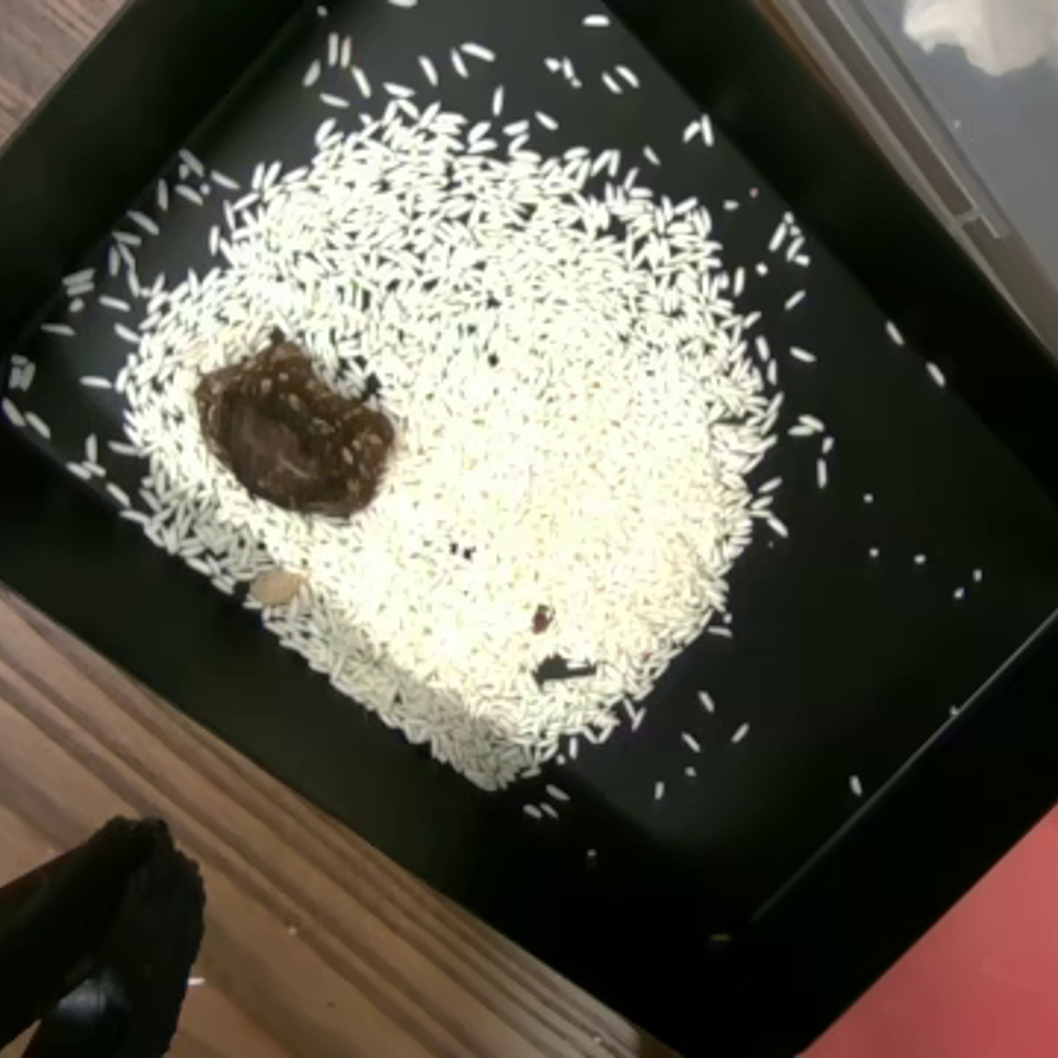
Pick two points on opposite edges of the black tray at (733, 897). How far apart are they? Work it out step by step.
Actual span: about 26.8 cm
Opposite edges: (89, 54), (1009, 842)
Apparent span = sqrt((1009 - 89)^2 + (842 - 54)^2) = 1211 px
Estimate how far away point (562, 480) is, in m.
0.24
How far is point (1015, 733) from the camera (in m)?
0.27
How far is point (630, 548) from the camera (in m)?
0.25
